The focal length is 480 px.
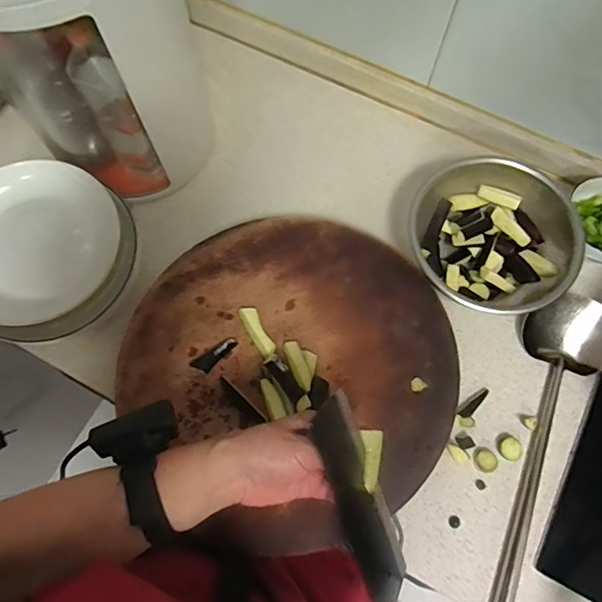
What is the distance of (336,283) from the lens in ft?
1.96

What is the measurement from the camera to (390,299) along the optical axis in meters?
0.59

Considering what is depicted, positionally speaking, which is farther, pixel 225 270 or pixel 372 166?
pixel 372 166

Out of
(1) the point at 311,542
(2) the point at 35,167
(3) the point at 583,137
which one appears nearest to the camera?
(1) the point at 311,542

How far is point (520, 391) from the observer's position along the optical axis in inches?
23.51

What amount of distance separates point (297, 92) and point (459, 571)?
658mm

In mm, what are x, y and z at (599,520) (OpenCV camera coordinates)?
(408, 301, 660)

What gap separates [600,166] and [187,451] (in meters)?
0.64

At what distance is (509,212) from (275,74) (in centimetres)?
39.5

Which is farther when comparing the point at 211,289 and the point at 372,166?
the point at 372,166

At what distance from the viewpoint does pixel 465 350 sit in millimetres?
611

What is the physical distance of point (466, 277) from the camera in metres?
0.62

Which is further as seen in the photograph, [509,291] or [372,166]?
[372,166]

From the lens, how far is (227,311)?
1.937 ft

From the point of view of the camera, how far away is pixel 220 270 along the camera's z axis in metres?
0.60

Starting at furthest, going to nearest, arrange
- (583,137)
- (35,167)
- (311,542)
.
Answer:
(583,137)
(35,167)
(311,542)

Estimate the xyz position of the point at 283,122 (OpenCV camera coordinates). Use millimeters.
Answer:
(-26, -258, 697)

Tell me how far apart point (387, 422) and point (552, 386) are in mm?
218

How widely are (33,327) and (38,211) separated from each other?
0.15 metres

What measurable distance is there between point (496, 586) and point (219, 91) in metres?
0.72

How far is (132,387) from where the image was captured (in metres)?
0.56

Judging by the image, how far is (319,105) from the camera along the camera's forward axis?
28.06 inches

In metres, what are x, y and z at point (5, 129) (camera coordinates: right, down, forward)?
(-0.423, -0.246, 0.691)
